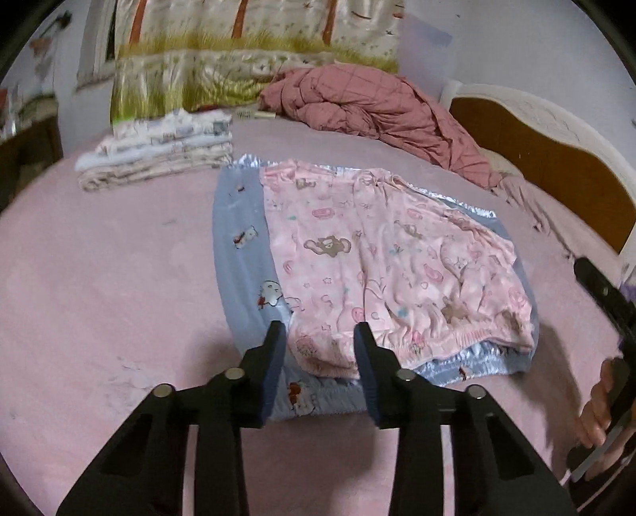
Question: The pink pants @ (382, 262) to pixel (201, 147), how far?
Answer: I'd say 38.6 centimeters.

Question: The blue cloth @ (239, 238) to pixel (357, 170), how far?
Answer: I'd say 29.7 centimeters.

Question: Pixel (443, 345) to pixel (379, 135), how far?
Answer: I'd say 88.1 centimeters.

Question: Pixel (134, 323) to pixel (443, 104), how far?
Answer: I'd say 175.4 centimeters.

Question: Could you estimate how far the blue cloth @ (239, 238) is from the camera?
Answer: Around 25.0 centimeters.

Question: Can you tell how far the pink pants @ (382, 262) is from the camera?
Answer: The camera is 24.9 centimeters from the pink pants @ (382, 262).

